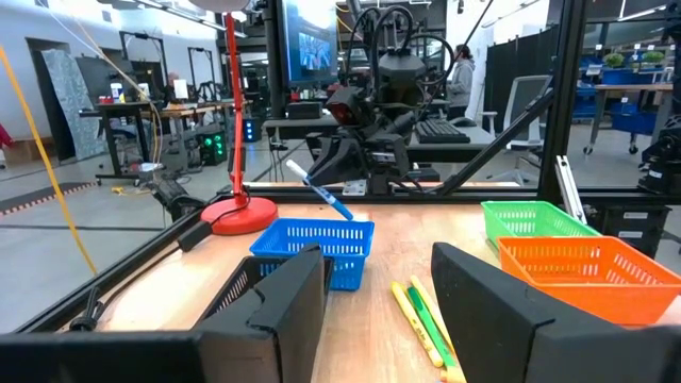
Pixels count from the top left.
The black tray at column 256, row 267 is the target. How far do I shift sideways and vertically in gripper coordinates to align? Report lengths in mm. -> left 116, then down 170
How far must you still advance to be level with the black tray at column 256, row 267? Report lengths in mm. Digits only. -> 266
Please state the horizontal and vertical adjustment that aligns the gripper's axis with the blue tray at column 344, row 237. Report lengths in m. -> left 0.010, then down 0.183
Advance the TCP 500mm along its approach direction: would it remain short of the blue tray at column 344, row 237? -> no
